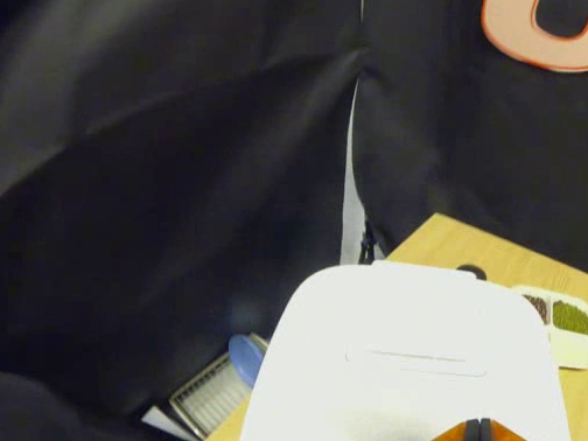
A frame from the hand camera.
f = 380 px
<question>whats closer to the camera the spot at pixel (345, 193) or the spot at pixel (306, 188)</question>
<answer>the spot at pixel (306, 188)</answer>
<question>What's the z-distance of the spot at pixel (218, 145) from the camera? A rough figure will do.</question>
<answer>726 millimetres</answer>
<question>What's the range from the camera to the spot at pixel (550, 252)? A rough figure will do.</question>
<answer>671 millimetres</answer>
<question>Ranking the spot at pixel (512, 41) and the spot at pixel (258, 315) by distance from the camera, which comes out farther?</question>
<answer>the spot at pixel (258, 315)</answer>
